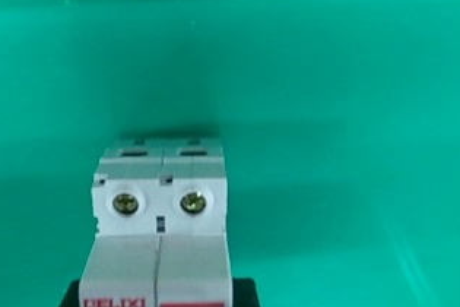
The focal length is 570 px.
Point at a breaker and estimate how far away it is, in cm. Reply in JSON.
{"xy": [155, 287], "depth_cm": 13.4}
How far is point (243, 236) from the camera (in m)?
0.202
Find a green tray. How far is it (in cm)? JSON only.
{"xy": [427, 86], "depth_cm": 18.0}
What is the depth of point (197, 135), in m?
0.187
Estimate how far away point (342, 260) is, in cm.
20.6
